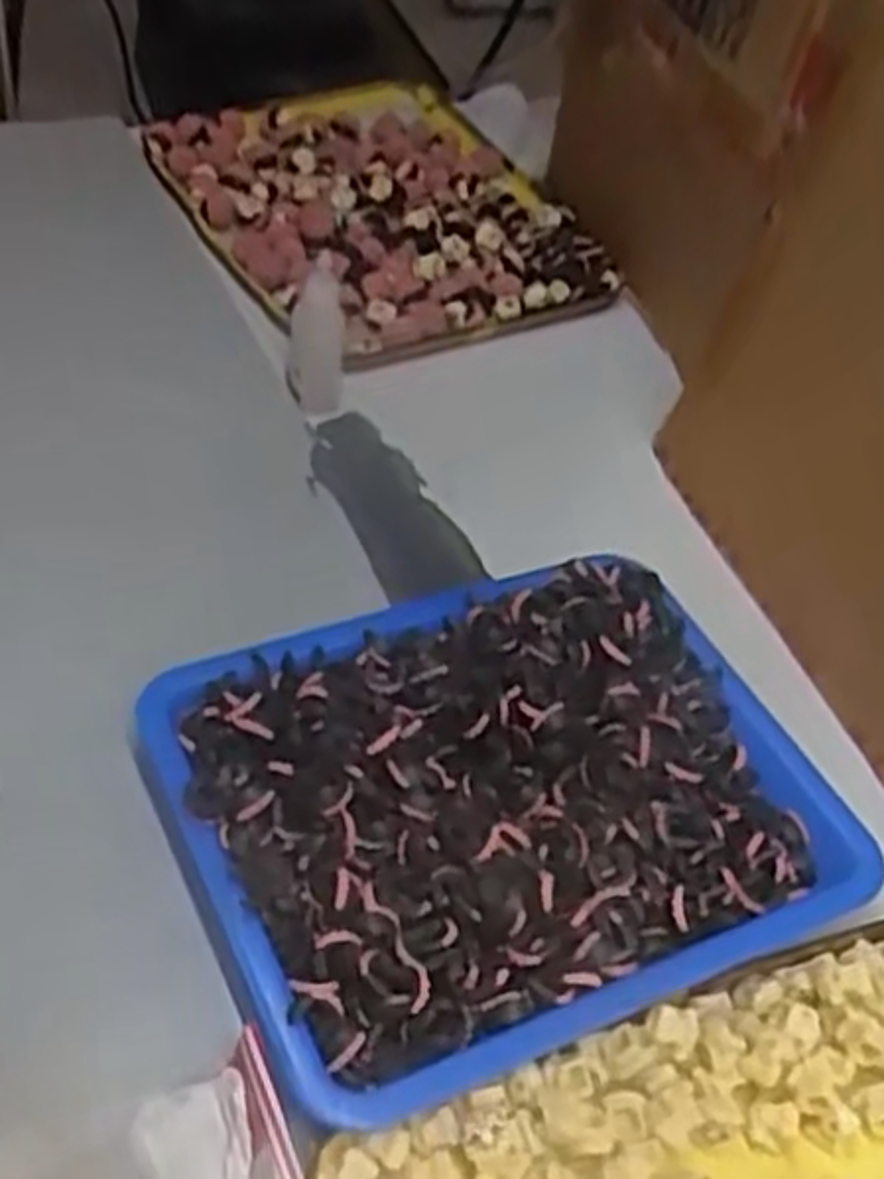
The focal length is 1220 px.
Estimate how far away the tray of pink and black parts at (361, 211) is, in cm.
70.1
